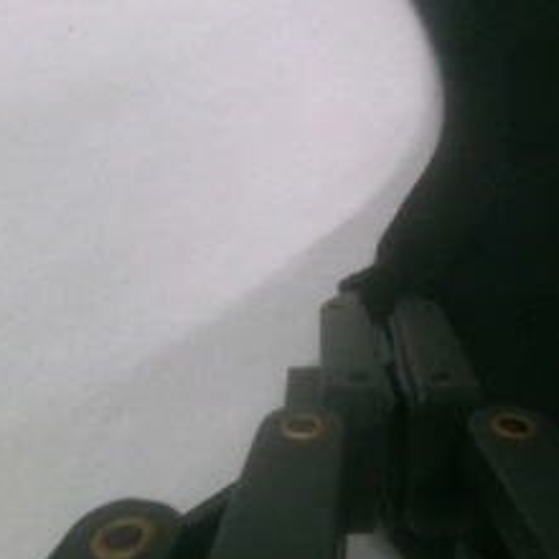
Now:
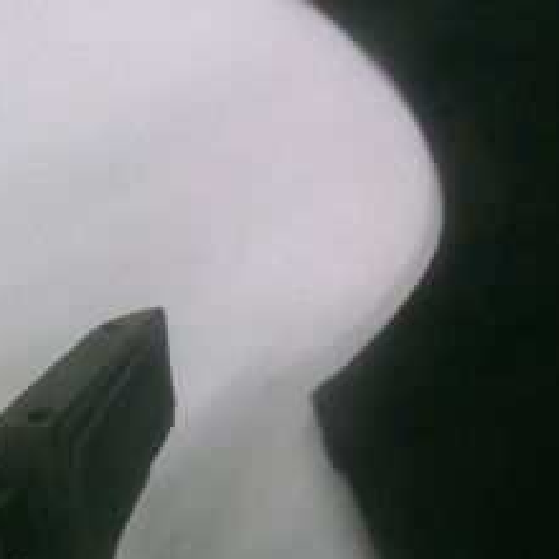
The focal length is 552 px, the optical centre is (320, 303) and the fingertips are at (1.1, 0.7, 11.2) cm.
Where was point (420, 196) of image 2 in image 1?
[411, 89]
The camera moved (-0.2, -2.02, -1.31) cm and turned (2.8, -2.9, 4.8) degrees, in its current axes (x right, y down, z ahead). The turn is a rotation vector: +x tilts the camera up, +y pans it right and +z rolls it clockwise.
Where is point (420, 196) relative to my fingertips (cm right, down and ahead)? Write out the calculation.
In image 1: (411, 89)
Lens distortion: small
Without the rotation = (411, 89) rotated by (-2.8, 2.9, -4.8) degrees = (421, 110)
Disparity in y = 110 - 196 = -86 px
Pixels from centre = 110 - 303 = -193 px
Depth = (focal length × move down - pixels from centre × move ahead) / disparity = (552 × (-2.02) - (-193) × (-1.31)) / (-86) = (-1115.04 - 252.83) / (-86) = -1367.87 / (-86) = 15.9 cm
Right of the camera = (x - centre x) × depth / focal length = (420 - 320) × 15.9 / 552 = 2.9 cm
Down from the camera = (y - centre y) × depth / focal length = (196 - 303) × 15.9 / 552 = -3.1 cm
Offset = (right, down, depth) - fingertips = (2.9, -3.1, 15.9) - (1.1, 0.7, 11.2) = (1.8, -3.8, 4.7) cm
Would the fingertips close on that exact spot? no
